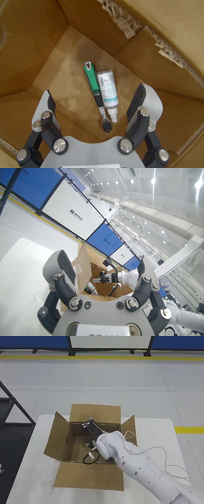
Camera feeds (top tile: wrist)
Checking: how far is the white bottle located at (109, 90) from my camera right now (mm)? The depth is 214 millimeters.
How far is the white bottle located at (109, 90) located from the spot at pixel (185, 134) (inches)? Best guess: 5.7 inches.
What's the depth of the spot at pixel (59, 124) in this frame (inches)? Close to 8.7 inches.
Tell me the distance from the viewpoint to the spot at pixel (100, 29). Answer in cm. It's about 14.7 centimeters away.
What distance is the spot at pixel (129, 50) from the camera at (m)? Its depth is about 0.148 meters.
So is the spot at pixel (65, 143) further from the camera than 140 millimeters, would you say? nope
